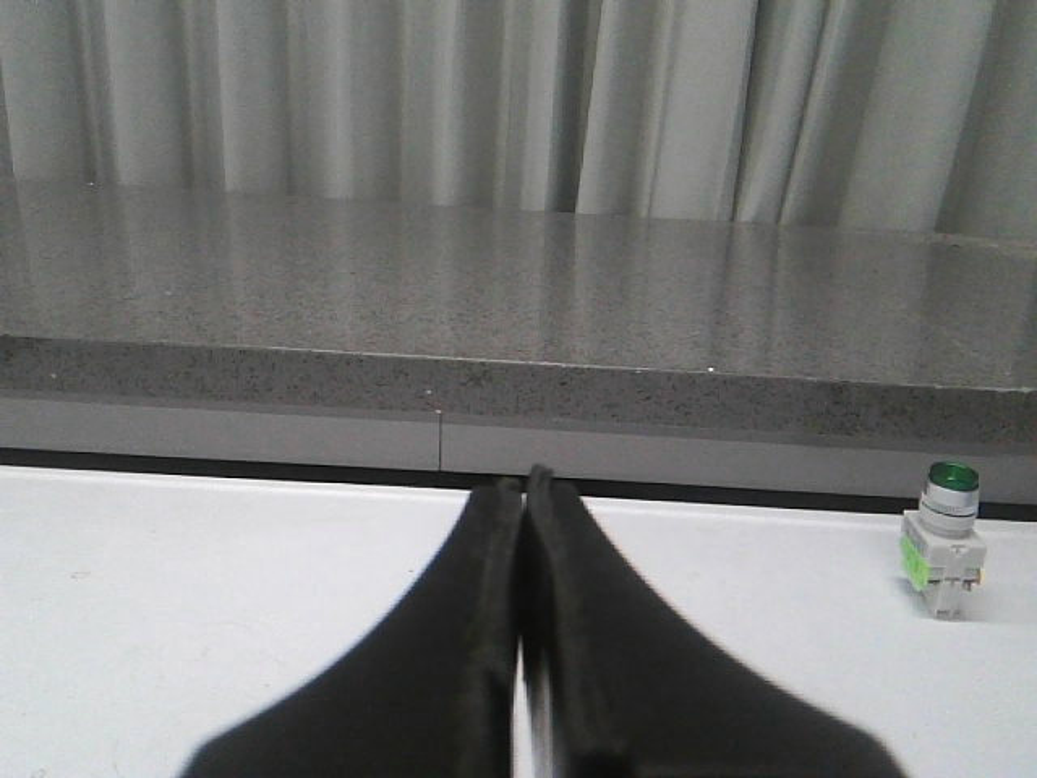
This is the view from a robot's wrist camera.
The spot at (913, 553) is 31 mm above the table.
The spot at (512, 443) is 33 mm above the table.
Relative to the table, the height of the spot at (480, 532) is 214 mm.
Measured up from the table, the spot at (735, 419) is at 66 mm.
